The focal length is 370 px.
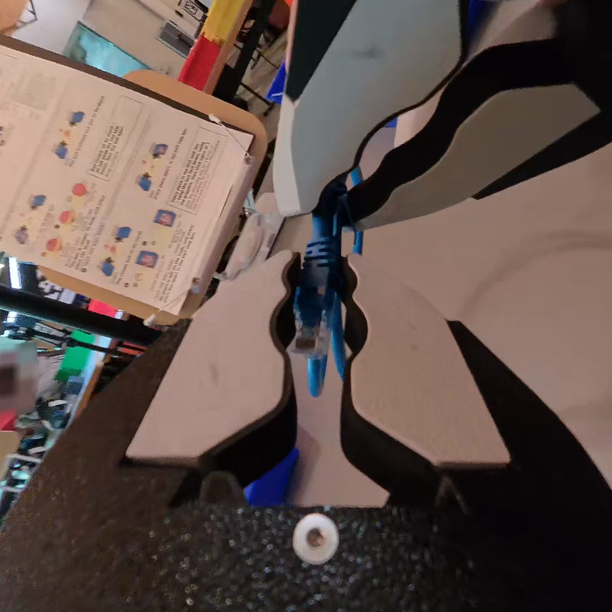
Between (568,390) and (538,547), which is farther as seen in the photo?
(568,390)

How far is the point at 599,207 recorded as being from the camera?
0.722 feet

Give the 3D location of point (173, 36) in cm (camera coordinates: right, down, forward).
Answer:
(-114.9, -236.7, 313.4)

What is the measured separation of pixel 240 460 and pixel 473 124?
96 mm

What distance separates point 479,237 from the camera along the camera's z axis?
284 mm

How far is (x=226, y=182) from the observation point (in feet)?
1.733

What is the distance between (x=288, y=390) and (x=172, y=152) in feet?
1.804

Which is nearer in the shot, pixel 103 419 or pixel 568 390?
pixel 103 419

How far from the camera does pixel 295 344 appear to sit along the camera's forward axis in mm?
120

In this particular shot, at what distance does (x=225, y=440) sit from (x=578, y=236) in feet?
0.837

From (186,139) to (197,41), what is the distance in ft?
5.120

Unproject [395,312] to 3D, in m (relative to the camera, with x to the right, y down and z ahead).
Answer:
(0.024, 0.001, 0.096)

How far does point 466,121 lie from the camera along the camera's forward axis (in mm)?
91

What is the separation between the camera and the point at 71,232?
523 mm

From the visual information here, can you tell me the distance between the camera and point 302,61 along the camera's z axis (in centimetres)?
8.0

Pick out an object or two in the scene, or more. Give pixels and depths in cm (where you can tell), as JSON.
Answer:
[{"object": "coiled blue network cable", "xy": [314, 290]}, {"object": "printed sheet", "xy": [80, 172], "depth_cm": 52.6}, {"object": "blue bin", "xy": [274, 479]}]

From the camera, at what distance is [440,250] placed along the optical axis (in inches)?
12.38
